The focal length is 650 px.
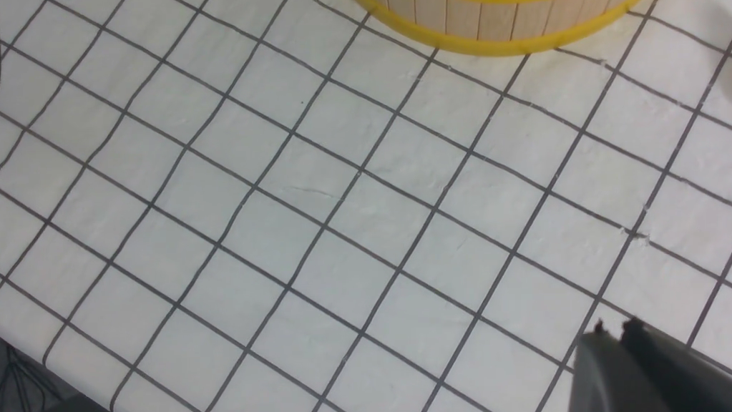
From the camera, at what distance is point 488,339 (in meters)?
0.339

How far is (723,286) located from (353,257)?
0.193m

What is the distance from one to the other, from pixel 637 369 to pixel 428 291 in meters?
0.256

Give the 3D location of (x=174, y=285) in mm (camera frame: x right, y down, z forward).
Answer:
(-108, 45, 366)

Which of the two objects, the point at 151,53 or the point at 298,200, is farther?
the point at 151,53

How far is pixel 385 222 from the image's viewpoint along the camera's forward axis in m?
0.363

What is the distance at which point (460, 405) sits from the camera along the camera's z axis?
0.330 meters

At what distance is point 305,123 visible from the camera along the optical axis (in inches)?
15.22

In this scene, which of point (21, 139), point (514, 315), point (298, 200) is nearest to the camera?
point (514, 315)

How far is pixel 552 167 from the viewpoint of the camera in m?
0.363

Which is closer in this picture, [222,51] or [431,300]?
[431,300]

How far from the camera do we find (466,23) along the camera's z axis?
0.362m

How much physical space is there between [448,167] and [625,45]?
12.5cm

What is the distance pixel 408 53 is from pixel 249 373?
208 mm

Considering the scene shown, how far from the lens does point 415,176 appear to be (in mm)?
370

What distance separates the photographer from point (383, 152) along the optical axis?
376 millimetres

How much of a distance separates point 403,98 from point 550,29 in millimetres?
90

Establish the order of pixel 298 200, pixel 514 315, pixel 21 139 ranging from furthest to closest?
1. pixel 21 139
2. pixel 298 200
3. pixel 514 315

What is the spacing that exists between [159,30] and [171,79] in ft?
0.121

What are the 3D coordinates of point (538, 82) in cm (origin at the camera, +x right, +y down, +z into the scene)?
(10.0, -7.1, 37.9)

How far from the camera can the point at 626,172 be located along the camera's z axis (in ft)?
1.176

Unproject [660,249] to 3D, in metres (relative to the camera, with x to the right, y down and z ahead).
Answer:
(0.155, 0.023, 0.344)

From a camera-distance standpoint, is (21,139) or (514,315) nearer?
(514,315)
